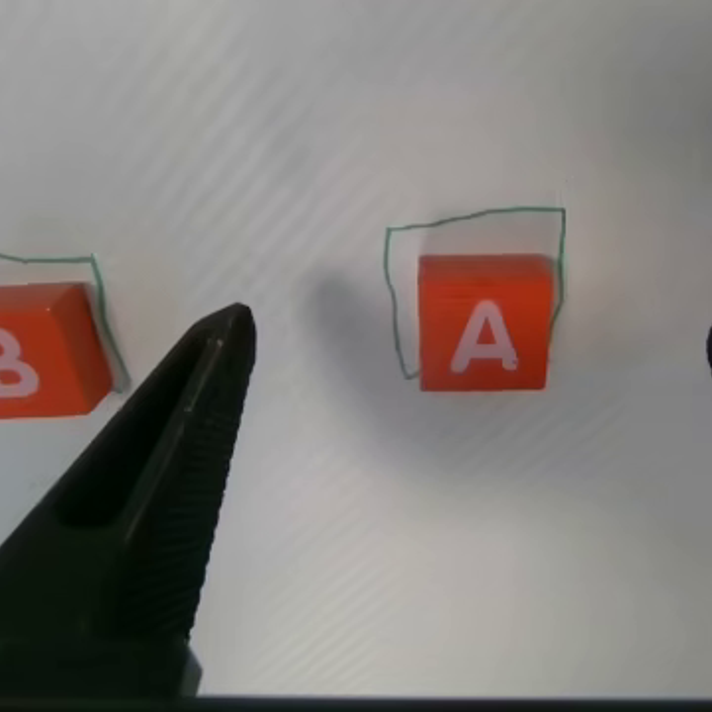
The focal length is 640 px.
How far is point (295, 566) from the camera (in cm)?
19.3
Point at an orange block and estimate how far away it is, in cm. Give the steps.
Location: (14, 333)
Edges: (15, 285), (22, 415)
Size in pixels = √((22 − 15)² + (415 − 285)²) = 130 px
True size ≈ 3.1 cm
Distance = focal length × true size / size in pixels = 640 × 3.1 / 130 = 15.3 cm
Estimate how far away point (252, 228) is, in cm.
14.8
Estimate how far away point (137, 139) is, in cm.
13.9
